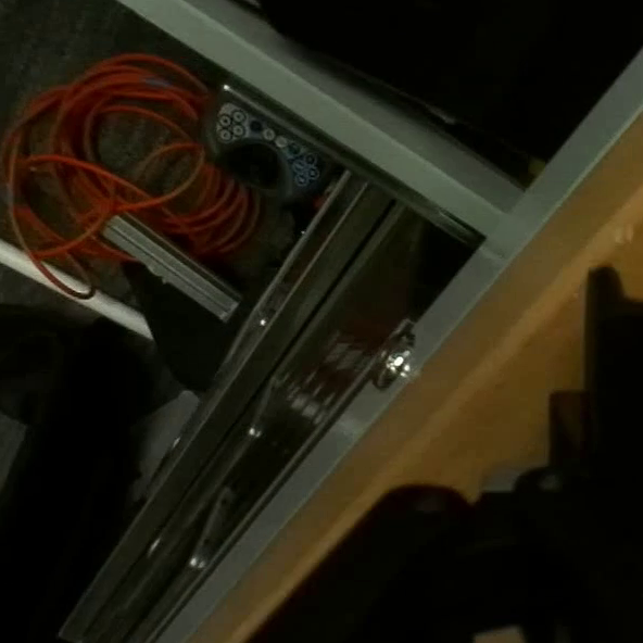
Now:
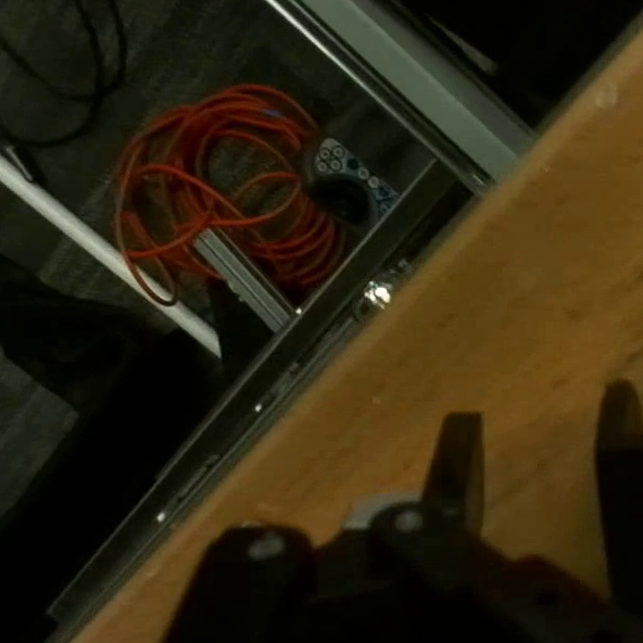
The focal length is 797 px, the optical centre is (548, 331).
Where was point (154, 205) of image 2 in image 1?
[48, 196]
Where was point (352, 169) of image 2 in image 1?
[256, 132]
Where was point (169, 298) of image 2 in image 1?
[86, 289]
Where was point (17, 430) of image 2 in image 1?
out of view
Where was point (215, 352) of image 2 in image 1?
[146, 334]
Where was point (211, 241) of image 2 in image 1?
[120, 227]
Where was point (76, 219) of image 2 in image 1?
out of view
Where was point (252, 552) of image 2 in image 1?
on the gripper
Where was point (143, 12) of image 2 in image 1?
out of view
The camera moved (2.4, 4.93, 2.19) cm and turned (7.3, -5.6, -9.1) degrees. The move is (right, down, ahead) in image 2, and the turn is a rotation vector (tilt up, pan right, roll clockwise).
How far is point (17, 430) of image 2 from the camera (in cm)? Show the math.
Same point in image 1: out of view, so can't triangulate
Estimated depth ~ 154.5 cm
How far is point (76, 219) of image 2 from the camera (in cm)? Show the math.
Same point in image 1: out of view, so can't triangulate
Estimated depth ~ 130.4 cm
